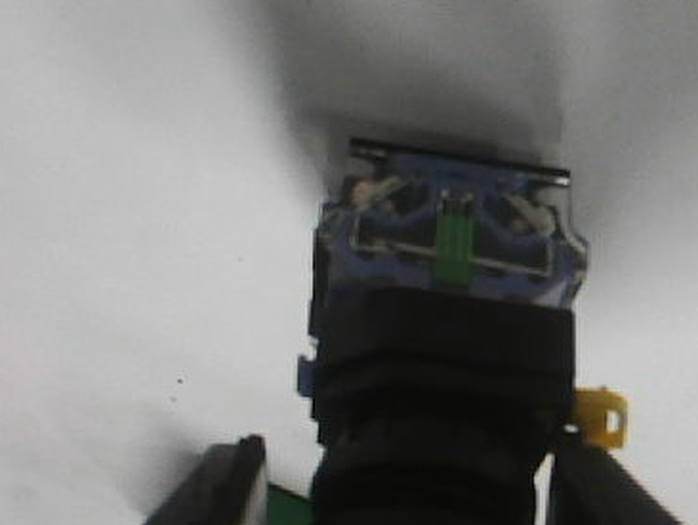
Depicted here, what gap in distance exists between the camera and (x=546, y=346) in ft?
0.37

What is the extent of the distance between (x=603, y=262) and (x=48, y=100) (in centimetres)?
9.4

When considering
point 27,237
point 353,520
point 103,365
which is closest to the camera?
point 353,520

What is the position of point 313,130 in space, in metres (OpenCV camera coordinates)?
(-0.005, -0.020, 0.145)

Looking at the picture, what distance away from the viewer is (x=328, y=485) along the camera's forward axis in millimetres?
109

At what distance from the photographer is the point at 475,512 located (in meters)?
0.10

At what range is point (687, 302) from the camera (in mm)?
144

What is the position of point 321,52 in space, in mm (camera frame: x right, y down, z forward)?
(-4, -30, 135)

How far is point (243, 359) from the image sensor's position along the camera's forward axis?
0.19 meters

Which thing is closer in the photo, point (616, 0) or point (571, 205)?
point (616, 0)

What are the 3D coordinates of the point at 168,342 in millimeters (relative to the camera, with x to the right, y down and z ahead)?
(-37, 17, 197)

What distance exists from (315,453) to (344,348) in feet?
0.33

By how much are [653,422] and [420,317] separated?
73 mm

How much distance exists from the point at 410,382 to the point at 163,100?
0.07m

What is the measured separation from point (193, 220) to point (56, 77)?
0.03 m

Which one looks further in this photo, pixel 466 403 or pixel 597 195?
pixel 597 195

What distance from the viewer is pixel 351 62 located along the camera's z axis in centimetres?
13.4

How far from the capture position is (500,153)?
136 mm

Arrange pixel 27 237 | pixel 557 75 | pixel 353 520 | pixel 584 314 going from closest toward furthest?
pixel 353 520 → pixel 557 75 → pixel 584 314 → pixel 27 237

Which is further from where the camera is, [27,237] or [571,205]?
[27,237]

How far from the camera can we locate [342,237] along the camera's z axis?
12.0 centimetres

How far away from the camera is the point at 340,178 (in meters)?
0.15

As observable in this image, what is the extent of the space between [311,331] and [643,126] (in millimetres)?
53
